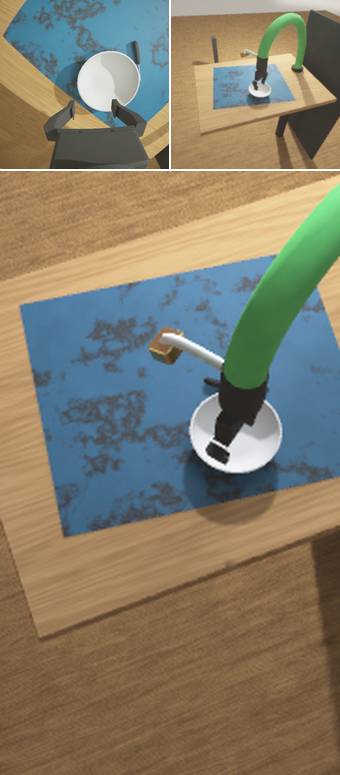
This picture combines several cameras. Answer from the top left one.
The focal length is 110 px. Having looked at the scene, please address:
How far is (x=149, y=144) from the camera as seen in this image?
34.8cm

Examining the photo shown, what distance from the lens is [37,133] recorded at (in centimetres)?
147.5

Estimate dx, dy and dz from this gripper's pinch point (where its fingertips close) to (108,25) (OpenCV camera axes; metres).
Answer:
(0.035, -0.160, 0.032)

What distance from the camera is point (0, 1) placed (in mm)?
185

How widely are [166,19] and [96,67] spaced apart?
22.6 cm

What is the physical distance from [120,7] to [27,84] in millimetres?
290

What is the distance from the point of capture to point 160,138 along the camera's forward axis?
339 millimetres

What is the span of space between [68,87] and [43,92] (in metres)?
0.070

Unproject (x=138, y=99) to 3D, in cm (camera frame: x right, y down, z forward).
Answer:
(14.3, 4.0, 27.5)

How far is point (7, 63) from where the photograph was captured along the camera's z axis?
0.246m

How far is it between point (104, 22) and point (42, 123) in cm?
148.3

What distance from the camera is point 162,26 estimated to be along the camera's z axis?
0.206 m

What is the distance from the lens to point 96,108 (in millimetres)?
247

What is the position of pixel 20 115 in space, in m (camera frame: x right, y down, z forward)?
(-0.905, 0.442, 1.370)

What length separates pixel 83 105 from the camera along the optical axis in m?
0.282

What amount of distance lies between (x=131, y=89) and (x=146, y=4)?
21.0 cm

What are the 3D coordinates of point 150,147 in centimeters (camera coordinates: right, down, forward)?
(27.1, 26.5, 35.7)

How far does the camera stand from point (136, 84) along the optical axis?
9.06 inches

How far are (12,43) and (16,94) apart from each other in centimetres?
13.8
